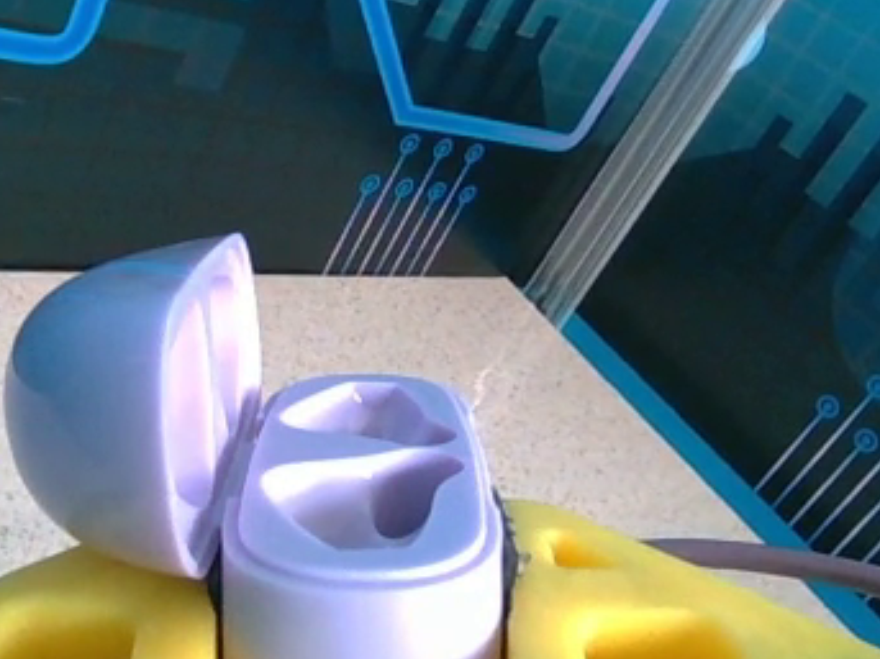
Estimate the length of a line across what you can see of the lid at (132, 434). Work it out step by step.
Real size ≈ 2.3 cm
Edge pixels: (132, 257), (132, 562)
Size in the image = 562 - 257 = 305 px
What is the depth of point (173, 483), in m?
0.07
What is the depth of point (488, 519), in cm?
7.1
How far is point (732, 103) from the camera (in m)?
0.87
